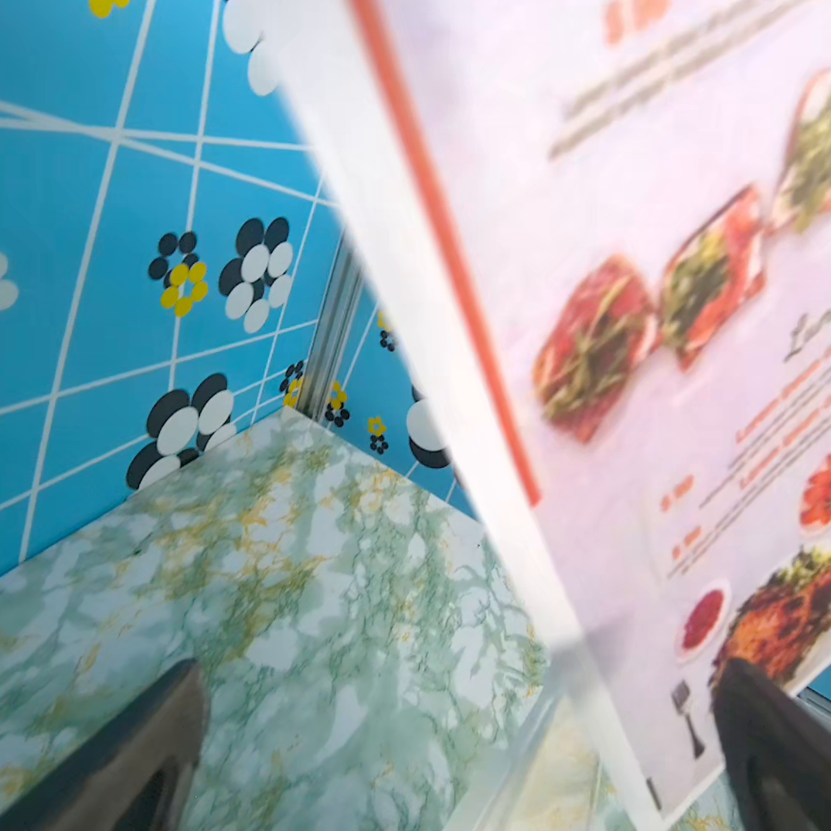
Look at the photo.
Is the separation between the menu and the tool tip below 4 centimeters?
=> No
